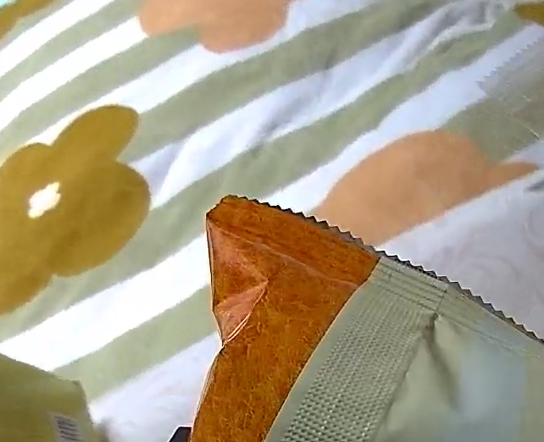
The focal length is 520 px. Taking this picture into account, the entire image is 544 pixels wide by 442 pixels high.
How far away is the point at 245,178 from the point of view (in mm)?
539

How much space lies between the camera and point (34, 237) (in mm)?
563

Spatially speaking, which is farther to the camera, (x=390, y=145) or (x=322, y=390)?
(x=390, y=145)

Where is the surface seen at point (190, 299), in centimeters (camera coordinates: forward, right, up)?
(47.4, -7.6, -7.0)

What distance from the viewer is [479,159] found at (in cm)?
43.5

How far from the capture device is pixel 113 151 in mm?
605

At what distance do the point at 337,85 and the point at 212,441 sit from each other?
1.775ft

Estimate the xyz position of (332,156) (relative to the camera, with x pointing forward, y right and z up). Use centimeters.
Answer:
(52.7, 6.0, 6.6)

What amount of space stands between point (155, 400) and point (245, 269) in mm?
197

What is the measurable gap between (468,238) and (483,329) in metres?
0.192

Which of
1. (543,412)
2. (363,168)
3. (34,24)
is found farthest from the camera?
(34,24)

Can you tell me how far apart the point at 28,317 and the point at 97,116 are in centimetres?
27.2

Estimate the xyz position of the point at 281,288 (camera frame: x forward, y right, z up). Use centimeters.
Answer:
(9.3, 0.2, -1.2)

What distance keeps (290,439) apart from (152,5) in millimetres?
780

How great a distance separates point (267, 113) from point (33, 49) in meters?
0.465

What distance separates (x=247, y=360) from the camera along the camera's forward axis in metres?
0.087

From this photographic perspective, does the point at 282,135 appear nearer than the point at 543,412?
No

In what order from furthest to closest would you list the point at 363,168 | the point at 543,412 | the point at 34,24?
the point at 34,24 → the point at 363,168 → the point at 543,412

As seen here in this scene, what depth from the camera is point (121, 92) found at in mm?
658

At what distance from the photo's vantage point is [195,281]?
484 mm

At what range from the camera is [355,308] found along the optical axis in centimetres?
8.8

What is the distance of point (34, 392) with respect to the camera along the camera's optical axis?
21.7cm

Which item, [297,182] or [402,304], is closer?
[402,304]
